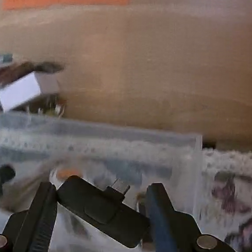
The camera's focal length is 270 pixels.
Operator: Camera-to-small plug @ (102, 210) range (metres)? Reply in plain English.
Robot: The camera is 0.116 meters from the small plug @ (102, 210).
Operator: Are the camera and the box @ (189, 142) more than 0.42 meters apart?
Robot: No.
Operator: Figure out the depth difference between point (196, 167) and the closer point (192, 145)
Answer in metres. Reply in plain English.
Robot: My estimate is 0.048 meters.
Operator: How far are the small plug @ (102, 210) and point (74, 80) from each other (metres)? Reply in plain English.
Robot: Just about 0.332 meters.
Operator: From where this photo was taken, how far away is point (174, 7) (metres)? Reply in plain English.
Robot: Estimated at 0.340 meters.
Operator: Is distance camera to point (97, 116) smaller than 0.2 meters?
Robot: No.
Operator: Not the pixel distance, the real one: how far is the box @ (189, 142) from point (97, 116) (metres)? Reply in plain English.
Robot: 0.195 meters or so.
